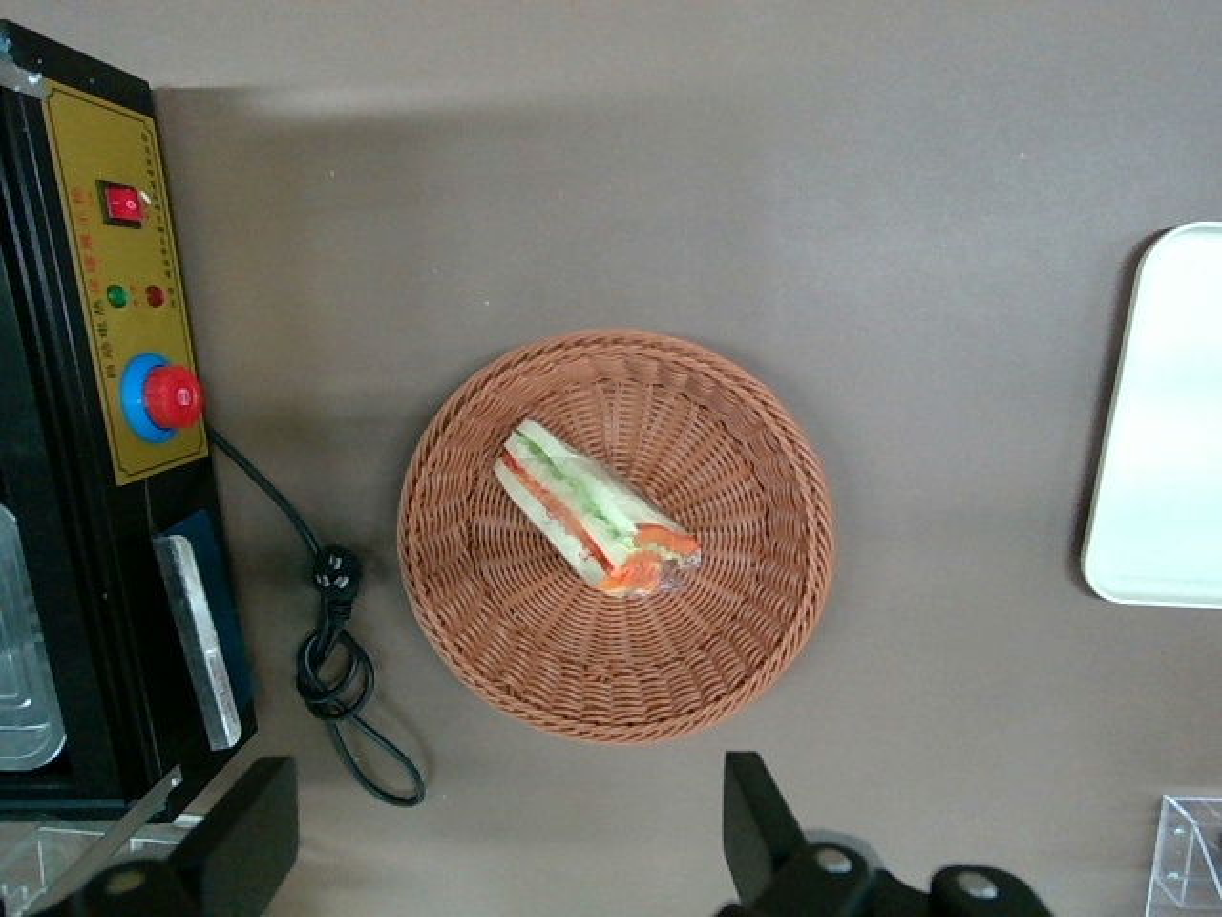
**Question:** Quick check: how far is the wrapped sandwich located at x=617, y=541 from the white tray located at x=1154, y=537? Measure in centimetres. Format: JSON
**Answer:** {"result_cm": 39.8}

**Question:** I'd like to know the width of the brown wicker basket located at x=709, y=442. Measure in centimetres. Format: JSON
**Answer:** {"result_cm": 28.9}

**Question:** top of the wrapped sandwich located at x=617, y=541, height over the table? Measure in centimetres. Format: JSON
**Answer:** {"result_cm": 12.7}

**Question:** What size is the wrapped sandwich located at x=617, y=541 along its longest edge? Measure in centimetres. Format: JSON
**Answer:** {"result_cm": 14.9}

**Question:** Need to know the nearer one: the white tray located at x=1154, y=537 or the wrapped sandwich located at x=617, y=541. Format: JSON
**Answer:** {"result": "wrapped sandwich"}

